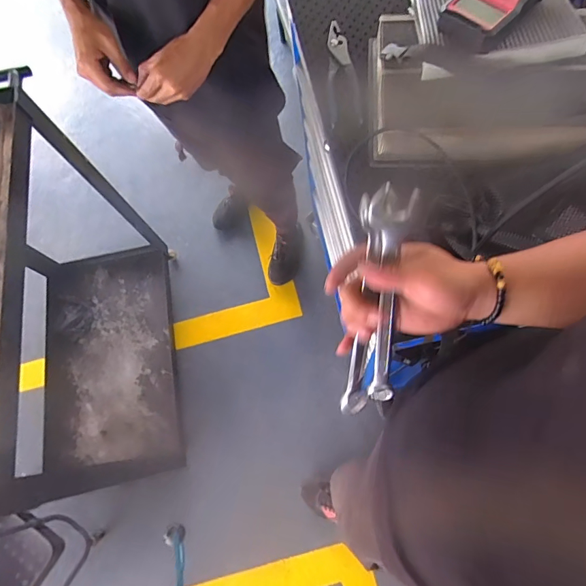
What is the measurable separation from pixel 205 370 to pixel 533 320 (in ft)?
4.008

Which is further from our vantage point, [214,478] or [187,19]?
[214,478]

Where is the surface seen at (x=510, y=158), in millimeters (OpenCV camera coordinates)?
(300, -185, 547)

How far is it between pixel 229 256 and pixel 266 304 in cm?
24.6

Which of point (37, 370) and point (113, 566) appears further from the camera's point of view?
point (37, 370)

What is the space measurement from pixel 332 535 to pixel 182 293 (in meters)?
0.979

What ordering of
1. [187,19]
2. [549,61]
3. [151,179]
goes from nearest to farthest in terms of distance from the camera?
[549,61] < [187,19] < [151,179]

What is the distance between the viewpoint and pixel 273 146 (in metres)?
1.063

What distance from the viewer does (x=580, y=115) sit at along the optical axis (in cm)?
50.5

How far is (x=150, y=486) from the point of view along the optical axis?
4.411 feet

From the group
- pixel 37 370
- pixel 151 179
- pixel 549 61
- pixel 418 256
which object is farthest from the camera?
pixel 151 179

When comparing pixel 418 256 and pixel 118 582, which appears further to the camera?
pixel 118 582

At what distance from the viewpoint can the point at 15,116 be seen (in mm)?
897

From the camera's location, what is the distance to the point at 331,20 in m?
0.658

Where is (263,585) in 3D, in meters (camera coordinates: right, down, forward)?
(-0.088, 0.905, 1.252)

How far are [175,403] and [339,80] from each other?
1155mm

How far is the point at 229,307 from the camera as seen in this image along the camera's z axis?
152.8 cm

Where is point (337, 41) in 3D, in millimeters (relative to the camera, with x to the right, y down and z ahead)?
(72, -398, 642)

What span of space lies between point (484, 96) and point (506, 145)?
71 millimetres

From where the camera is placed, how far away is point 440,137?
537 millimetres

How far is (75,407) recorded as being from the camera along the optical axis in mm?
1402

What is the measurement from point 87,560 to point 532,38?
1.688 meters

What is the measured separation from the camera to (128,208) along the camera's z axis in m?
1.287
